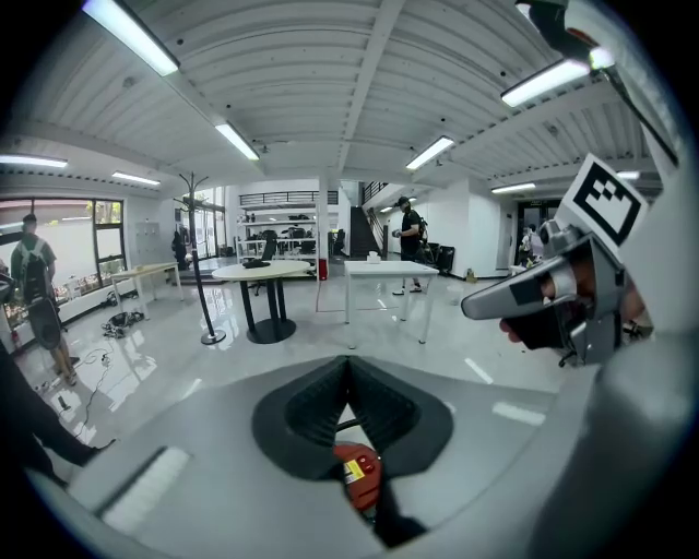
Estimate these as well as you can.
depth from camera for the spot at pixel (326, 280)
[A] 2.44 metres
[B] 3.87 metres
[C] 6.14 metres
=> B
Of the spot at pixel (346, 348) and the spot at pixel (282, 323), which has the smaller depth?
[A] the spot at pixel (282, 323)
[B] the spot at pixel (346, 348)
=> B
Need depth of the spot at pixel (256, 307) from the camera.
[A] 2.29 metres
[B] 8.22 metres
[C] 5.37 metres
[D] 3.51 metres
=> A
Of the spot at pixel (484, 169) and the spot at pixel (216, 357), which has the smaller depth?
[A] the spot at pixel (216, 357)
[B] the spot at pixel (484, 169)
=> A
camera to the spot at pixel (199, 292) distance pls
[A] 2.06 metres
[B] 1.31 metres
[C] 3.25 metres
[D] 5.13 metres
=> B
